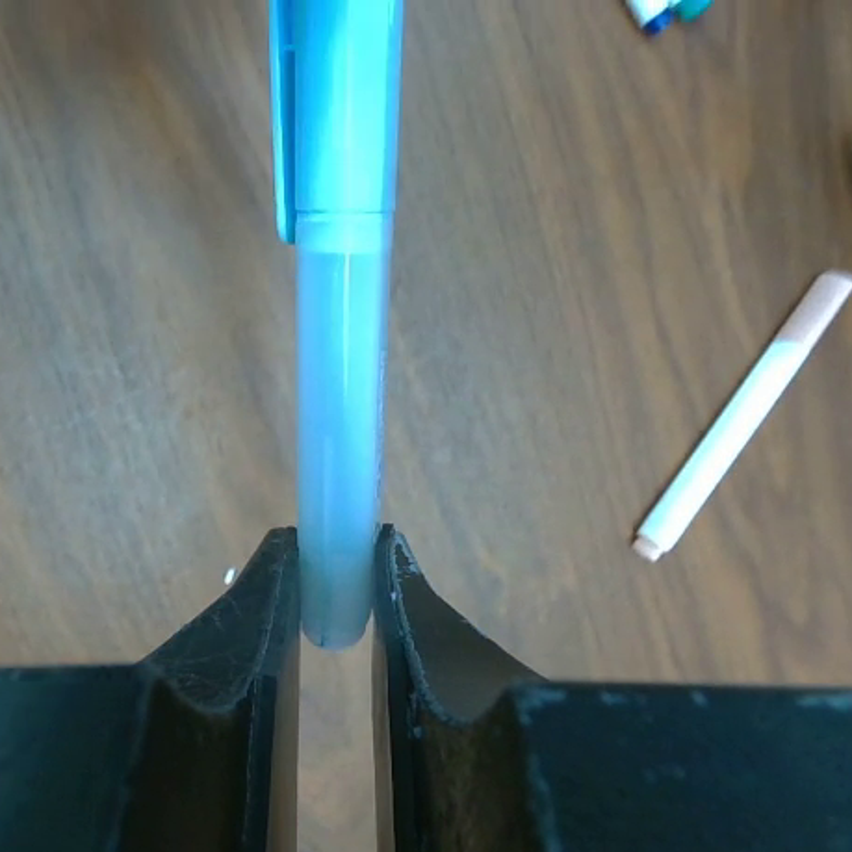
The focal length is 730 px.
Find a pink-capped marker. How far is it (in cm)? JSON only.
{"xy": [800, 333], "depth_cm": 26.1}
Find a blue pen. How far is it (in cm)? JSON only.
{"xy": [335, 47], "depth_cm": 10.5}
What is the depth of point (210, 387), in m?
0.253
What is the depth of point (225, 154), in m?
0.241
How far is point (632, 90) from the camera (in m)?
0.250
